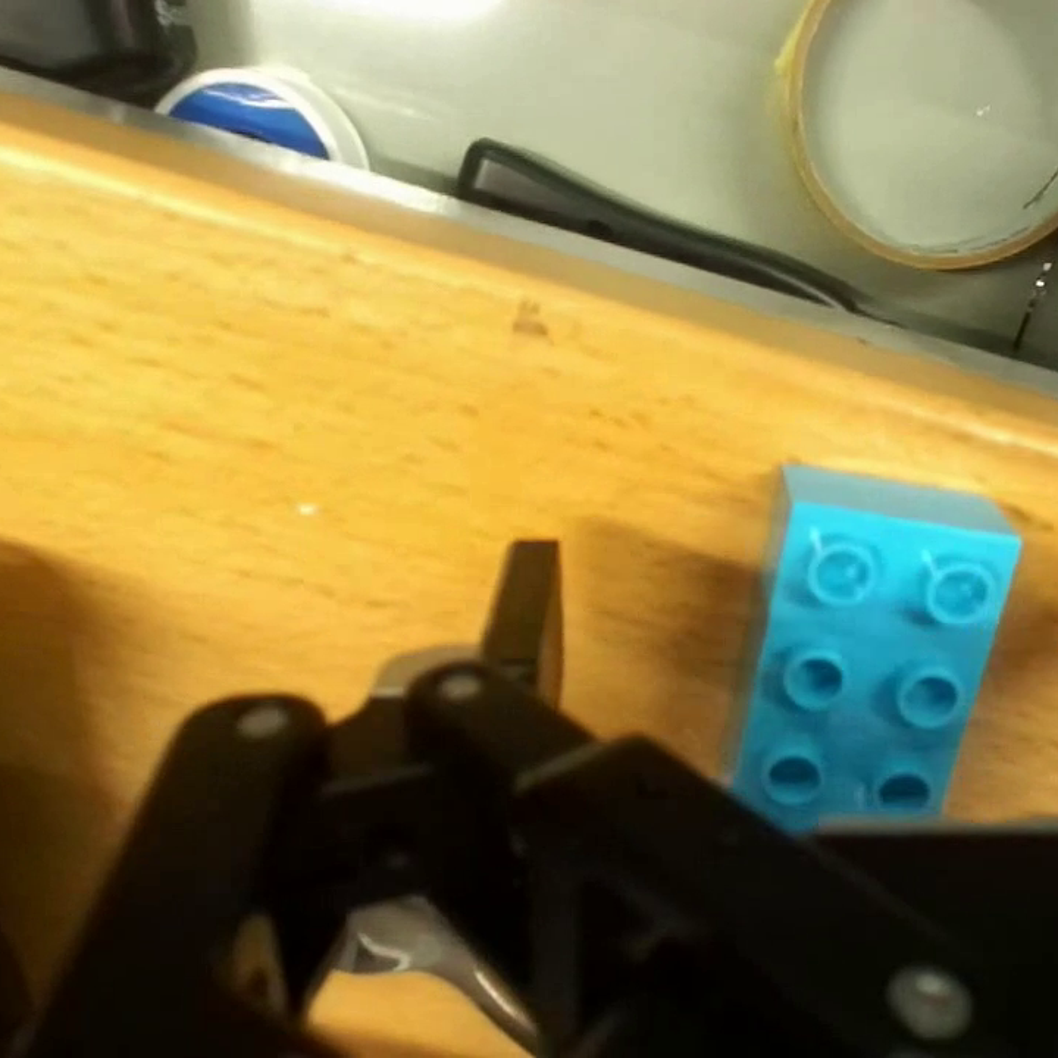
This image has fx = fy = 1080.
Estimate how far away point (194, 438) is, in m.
0.178
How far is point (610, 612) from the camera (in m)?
0.188
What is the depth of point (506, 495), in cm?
18.0
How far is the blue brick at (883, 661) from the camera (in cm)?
16.8
